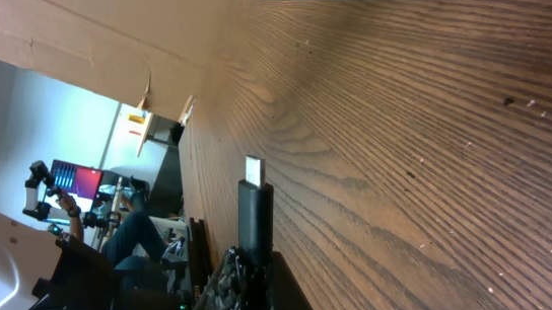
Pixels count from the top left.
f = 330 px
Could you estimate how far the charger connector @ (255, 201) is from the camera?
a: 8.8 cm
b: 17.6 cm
a: 8.8 cm
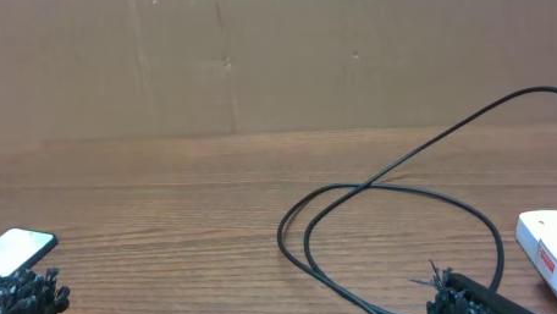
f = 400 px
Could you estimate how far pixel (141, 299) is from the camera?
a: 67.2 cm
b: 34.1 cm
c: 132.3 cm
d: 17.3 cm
b: 34.1 cm
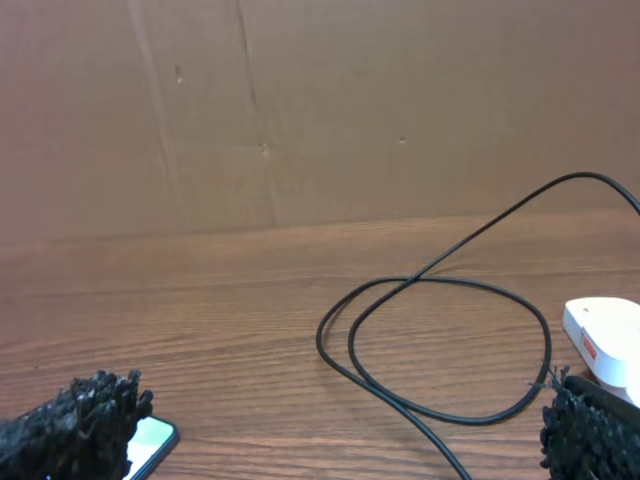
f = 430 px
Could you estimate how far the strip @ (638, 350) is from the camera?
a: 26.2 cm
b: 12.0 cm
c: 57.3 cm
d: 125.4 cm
a: 26.2 cm
